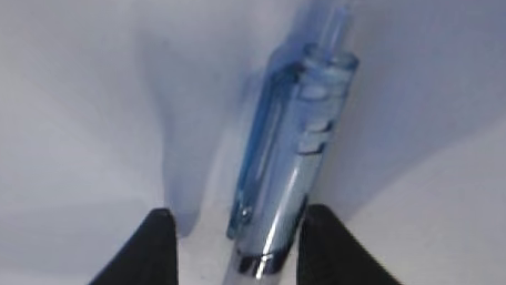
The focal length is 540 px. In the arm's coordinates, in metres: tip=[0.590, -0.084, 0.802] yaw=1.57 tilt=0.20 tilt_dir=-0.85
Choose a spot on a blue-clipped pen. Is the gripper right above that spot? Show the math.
Blue-clipped pen: pixel (283, 184)
Spot straight below the gripper: (233, 222)
Error right in the image ≈ 0.011 m
Error up in the image ≈ 0.016 m
Image right, in the arm's axes = (cos(yaw), sin(yaw)) = (cos(1.57), sin(1.57)) = (0.001, 1.000)
Image up, in the arm's axes = (-sin(yaw), cos(yaw)) = (-1.000, 0.001)
Move = error right × image right + error up × image up = 0.011 × (0.001, 1.000) + 0.016 × (-1.000, 0.001) = (-0.016, 0.011) m
Target = tip + move = (0.590, -0.084) + (-0.016, 0.011) = (0.574, -0.073) m
Length of the move = √((-0.016)² + 0.011²) = 0.019 m
Lined up (within 0.02 m)? 0.019 < 0.02, so yes
